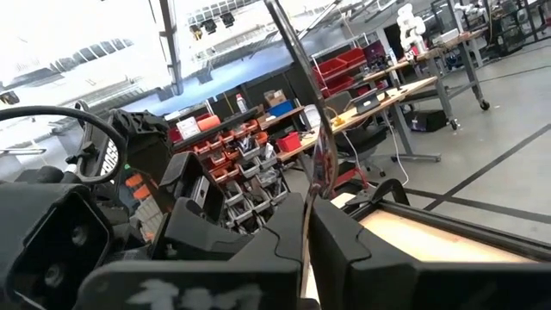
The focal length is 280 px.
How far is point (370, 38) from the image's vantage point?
15.226ft

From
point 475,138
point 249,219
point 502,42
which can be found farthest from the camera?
point 502,42

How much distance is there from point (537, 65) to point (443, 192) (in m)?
3.304

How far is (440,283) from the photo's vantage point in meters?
0.035

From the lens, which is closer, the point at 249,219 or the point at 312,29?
the point at 249,219

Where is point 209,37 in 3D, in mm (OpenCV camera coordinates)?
(-1011, -1812, 4199)

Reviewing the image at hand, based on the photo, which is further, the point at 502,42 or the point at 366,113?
the point at 502,42

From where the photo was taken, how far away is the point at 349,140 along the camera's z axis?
109.68 inches

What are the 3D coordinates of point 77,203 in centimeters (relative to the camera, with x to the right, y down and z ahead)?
(-9.4, 2.2, 13.0)

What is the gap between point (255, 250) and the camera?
62mm

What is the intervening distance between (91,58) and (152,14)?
106.8 cm

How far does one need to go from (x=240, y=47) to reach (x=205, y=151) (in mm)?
3067

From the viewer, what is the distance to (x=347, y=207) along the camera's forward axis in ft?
2.290

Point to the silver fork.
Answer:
(323,161)

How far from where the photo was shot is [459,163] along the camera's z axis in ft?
8.113

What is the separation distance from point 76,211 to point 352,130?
2.919 metres

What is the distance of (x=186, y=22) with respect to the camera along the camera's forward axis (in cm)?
370.8

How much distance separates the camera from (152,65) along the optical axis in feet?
13.844
